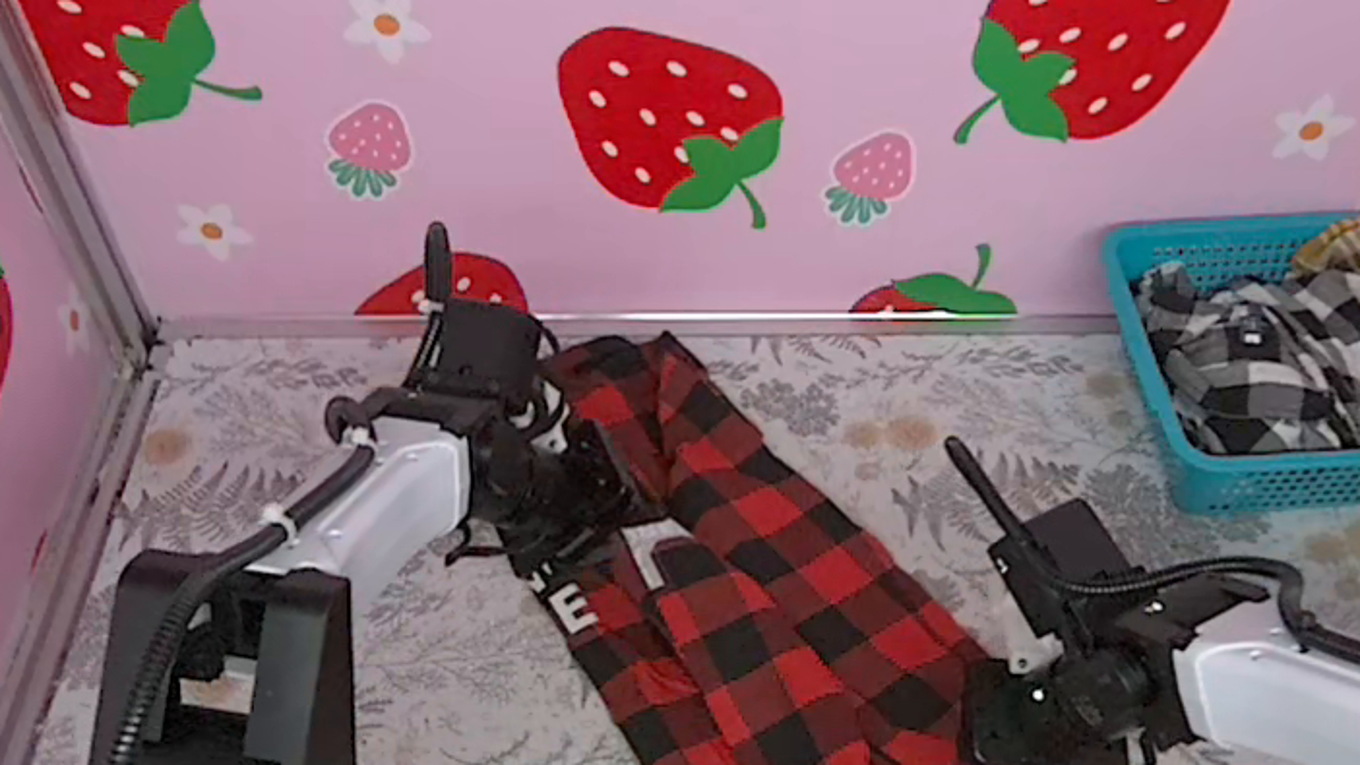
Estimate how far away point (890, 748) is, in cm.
94.8
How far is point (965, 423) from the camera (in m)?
1.17
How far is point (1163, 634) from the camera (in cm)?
67.7
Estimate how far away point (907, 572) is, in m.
1.06
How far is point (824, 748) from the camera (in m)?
0.94
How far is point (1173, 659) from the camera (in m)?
0.67
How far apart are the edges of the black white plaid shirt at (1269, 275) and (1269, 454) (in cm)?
17.5
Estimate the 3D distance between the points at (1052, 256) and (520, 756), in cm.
62.3
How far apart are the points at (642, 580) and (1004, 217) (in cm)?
46.1
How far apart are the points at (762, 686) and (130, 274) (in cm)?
67.6
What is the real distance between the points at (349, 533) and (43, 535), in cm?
63.4
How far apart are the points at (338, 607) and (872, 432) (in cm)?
65.4
